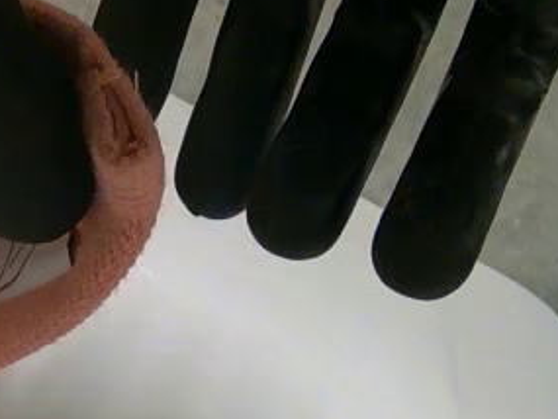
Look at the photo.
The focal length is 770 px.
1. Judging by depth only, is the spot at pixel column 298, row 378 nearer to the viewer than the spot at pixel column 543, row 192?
yep
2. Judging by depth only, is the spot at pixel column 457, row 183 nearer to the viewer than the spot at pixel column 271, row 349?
yep
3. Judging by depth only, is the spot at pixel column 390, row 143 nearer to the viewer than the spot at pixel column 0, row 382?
nope
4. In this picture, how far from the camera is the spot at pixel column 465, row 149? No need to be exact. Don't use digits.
five inches
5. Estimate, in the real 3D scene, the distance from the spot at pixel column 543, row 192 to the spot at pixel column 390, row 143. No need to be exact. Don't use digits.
five inches
